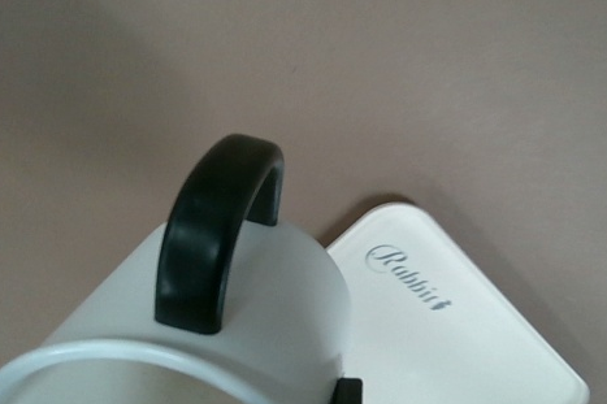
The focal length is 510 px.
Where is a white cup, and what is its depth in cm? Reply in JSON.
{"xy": [120, 381], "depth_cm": 16.2}
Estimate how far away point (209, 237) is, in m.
0.108
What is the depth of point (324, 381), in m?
0.141
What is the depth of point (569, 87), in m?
0.357
